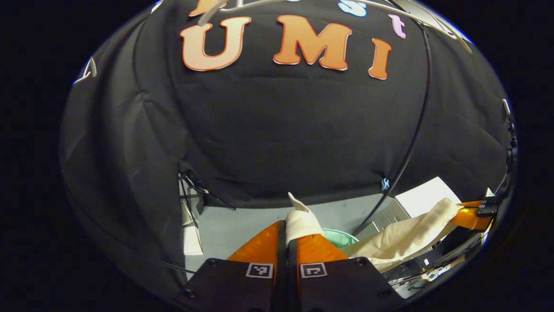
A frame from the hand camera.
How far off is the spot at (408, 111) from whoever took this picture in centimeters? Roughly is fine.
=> 80
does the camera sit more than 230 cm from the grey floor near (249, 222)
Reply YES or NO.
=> NO
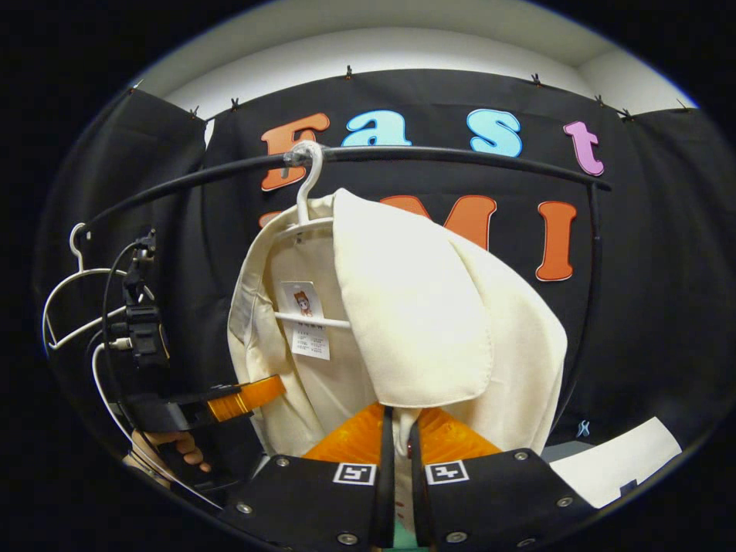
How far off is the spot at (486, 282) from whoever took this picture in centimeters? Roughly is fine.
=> 14
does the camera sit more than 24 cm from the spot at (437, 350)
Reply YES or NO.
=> NO
